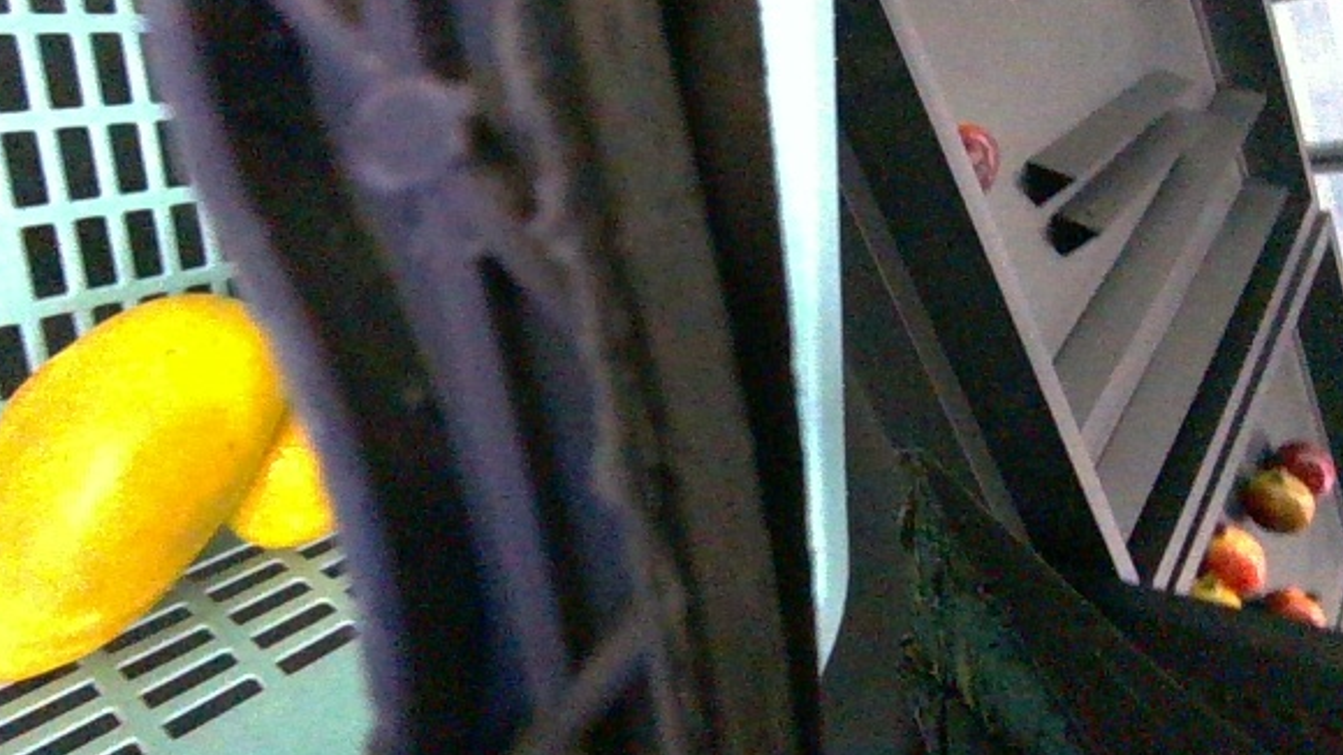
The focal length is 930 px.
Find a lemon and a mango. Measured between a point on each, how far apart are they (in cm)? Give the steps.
Lemon: pixel (297, 485), depth ≈ 27.0 cm
Mango: pixel (105, 508), depth ≈ 23.0 cm
Difference in the image plane ≈ 3.1 cm
Depth difference = 27.0 - 23.0 = 4.0 cm
Straight-line distance = sqrt(difference in the image plane^2 + depth difference^2) = sqrt(3.1^2 + 4.0^2) = 5.1 cm
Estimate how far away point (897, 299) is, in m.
0.655
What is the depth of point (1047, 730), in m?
0.067
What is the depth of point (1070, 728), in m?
0.065
